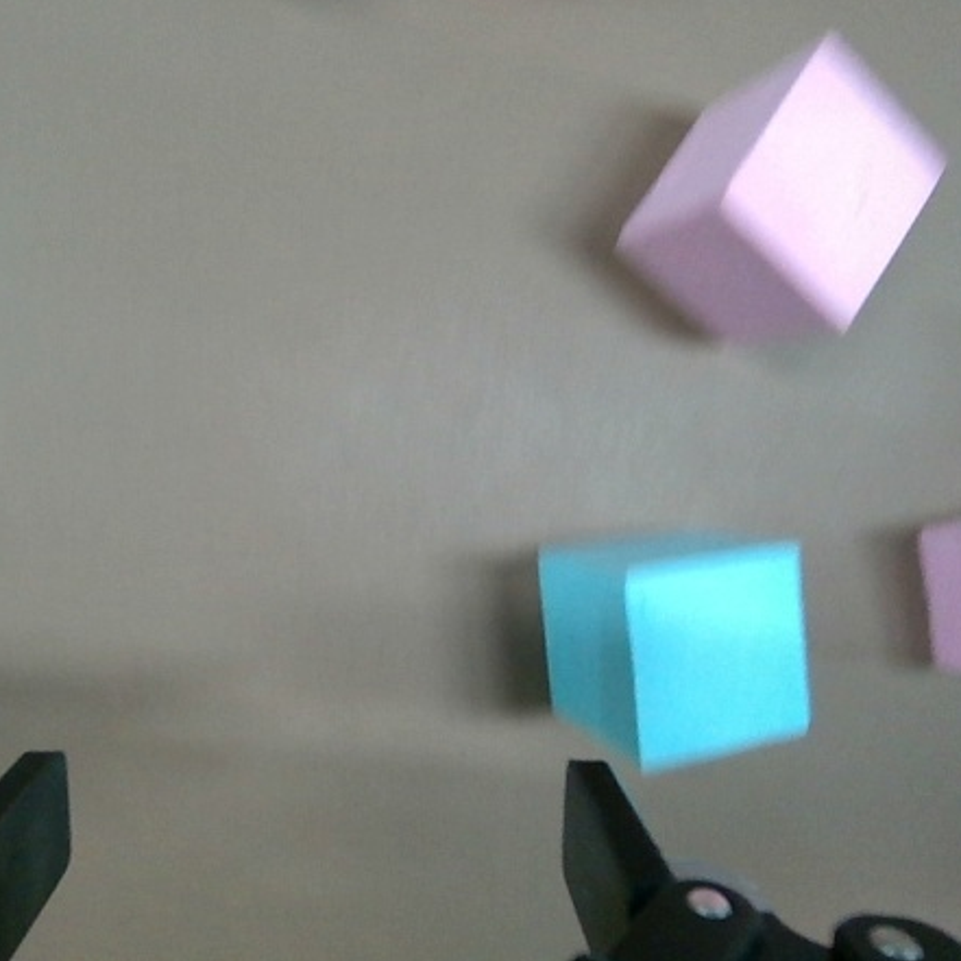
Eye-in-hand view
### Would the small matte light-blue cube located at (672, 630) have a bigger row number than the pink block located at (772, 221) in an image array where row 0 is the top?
Yes

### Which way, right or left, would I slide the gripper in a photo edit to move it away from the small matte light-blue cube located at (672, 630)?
Left

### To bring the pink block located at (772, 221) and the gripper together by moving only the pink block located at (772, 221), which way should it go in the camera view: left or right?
Left

